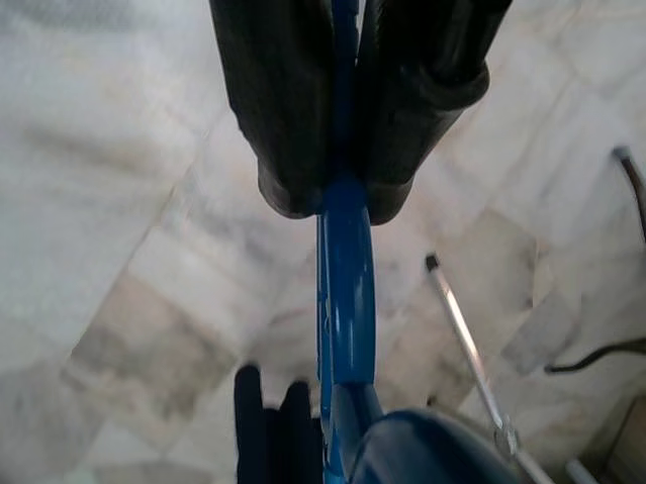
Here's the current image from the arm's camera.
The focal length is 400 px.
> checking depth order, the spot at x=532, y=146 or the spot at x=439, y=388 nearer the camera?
the spot at x=532, y=146
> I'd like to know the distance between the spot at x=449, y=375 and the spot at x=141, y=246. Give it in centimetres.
80.5 cm
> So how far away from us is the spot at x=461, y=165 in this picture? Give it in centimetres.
80.7 cm
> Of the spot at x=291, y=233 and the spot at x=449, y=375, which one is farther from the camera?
the spot at x=449, y=375
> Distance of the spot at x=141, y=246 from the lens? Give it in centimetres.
75.7 cm
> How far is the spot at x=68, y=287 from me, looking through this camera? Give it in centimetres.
77.1 cm
